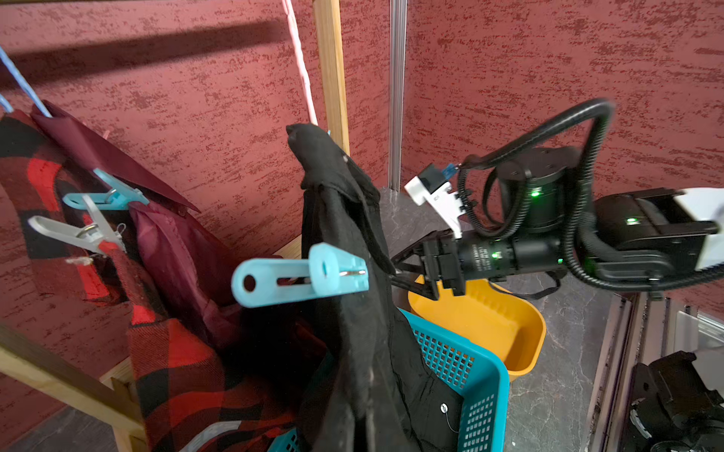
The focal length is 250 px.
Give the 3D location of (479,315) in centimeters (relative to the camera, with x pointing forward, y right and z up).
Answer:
(56.5, 26.7, -19.0)

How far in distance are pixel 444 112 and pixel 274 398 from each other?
0.758 meters

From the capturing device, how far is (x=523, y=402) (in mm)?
442

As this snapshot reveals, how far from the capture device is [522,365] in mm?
448

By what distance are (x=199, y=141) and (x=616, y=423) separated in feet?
2.812

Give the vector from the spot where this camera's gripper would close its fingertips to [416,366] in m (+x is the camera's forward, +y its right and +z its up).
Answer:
(0.366, 0.105, -0.191)

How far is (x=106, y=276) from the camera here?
224 mm

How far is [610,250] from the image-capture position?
8.94 inches

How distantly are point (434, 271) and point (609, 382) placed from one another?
46.7 centimetres

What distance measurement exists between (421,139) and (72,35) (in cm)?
77.7

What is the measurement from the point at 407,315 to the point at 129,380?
0.551 m

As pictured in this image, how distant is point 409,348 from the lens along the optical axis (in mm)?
459

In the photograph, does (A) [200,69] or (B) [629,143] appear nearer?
(A) [200,69]

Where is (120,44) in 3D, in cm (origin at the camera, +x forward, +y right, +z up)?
(36.4, -34.2, 24.2)

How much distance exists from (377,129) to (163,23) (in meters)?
0.574

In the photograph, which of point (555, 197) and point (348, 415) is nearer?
point (348, 415)

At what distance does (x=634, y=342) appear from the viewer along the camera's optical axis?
505 millimetres

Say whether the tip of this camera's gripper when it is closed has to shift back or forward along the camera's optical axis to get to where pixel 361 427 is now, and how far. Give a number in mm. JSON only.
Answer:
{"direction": "back", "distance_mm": 32}

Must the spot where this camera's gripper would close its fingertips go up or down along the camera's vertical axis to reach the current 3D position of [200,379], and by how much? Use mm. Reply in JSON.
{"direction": "down", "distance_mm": 60}

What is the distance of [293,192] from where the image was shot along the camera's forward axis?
2.257ft

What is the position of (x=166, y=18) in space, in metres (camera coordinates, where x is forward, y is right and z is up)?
(0.386, -0.293, 0.295)

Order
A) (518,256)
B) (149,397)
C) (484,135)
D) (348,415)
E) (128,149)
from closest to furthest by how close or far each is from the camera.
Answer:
(348,415), (149,397), (518,256), (128,149), (484,135)

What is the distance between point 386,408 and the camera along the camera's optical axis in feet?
0.223

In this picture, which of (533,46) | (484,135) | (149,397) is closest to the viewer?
(149,397)

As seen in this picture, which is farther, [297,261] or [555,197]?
[555,197]

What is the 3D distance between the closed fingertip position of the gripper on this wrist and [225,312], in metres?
0.146

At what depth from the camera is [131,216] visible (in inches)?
7.89
